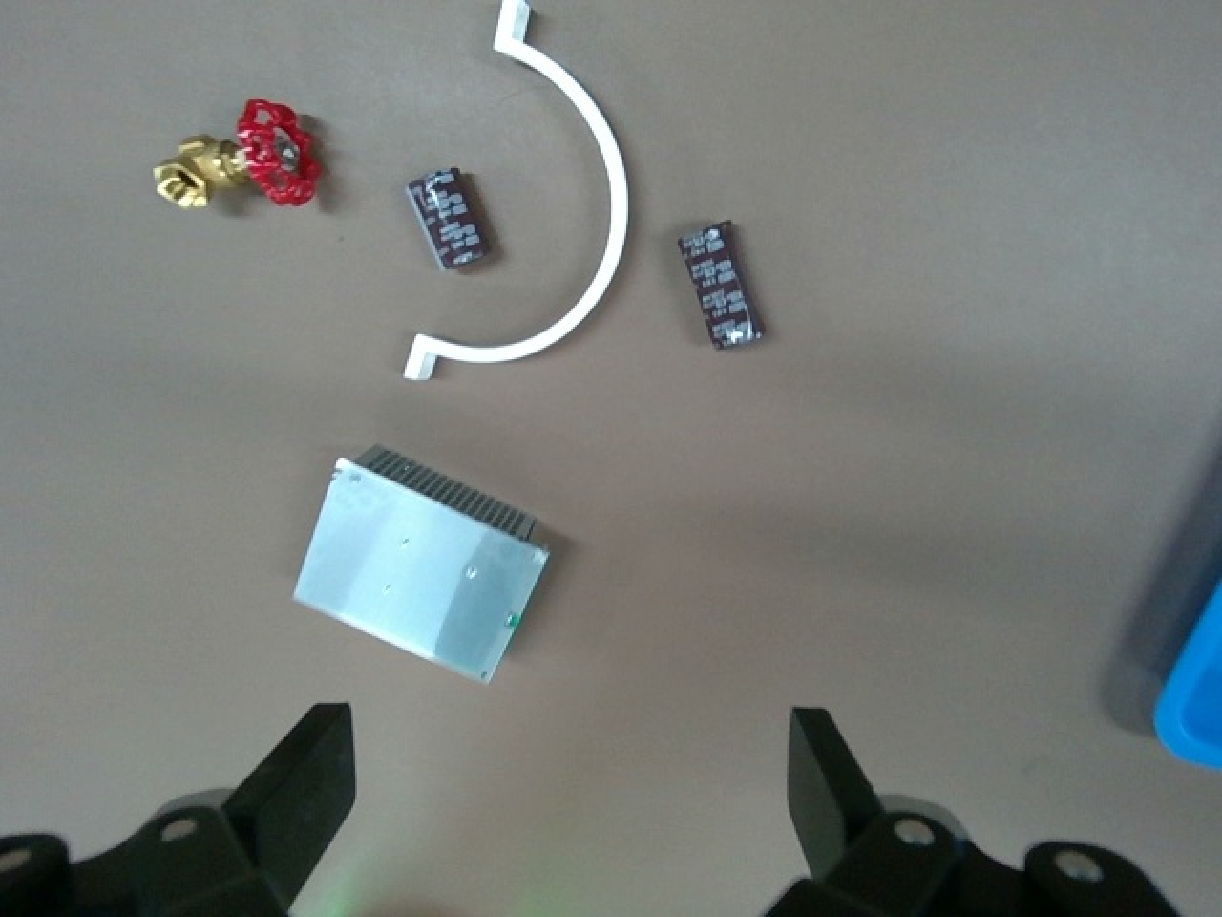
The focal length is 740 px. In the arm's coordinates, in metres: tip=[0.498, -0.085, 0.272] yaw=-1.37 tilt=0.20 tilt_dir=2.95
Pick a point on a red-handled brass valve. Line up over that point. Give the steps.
Red-handled brass valve: at (270, 153)
Going straight down, the gripper lands at: (636, 441)
Offset right in the picture ≈ -0.175 m
Offset up in the picture ≈ 0.157 m
Picture right, in the arm's axes = (cos(yaw), sin(yaw)) = (cos(-1.37), sin(-1.37)) = (0.199, -0.980)
Picture up, in the arm's axes = (-sin(yaw), cos(yaw)) = (0.980, 0.199)
Move = offset right × picture right + offset up × picture up = -0.175 × (0.199, -0.980) + 0.157 × (0.980, 0.199) = (0.119, 0.203) m
New position = tip + move = (0.498, -0.085) + (0.119, 0.203) = (0.617, 0.118) m
Distance to move = √(0.119² + 0.203²) = 0.235 m
Lined up before the move (within 0.02 m)? 0.235 ≥ 0.02, so no
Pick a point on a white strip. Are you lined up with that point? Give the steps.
White strip: at (613, 157)
Going straight down, the gripper lands at: (636, 441)
Offset right in the picture ≈ -0.008 m
Offset up in the picture ≈ 0.153 m
Picture right, in the arm's axes = (cos(yaw), sin(yaw)) = (cos(-1.37), sin(-1.37)) = (0.199, -0.980)
Picture up, in the arm's axes = (-sin(yaw), cos(yaw)) = (0.980, 0.199)
Move = offset right × picture right + offset up × picture up = -0.008 × (0.199, -0.980) + 0.153 × (0.980, 0.199) = (0.148, 0.038) m
New position = tip + move = (0.498, -0.085) + (0.148, 0.038) = (0.646, -0.047) m
Distance to move = √(0.148² + 0.038²) = 0.153 m
Lined up (within 0.02 m)? 0.153 ≥ 0.02, so no
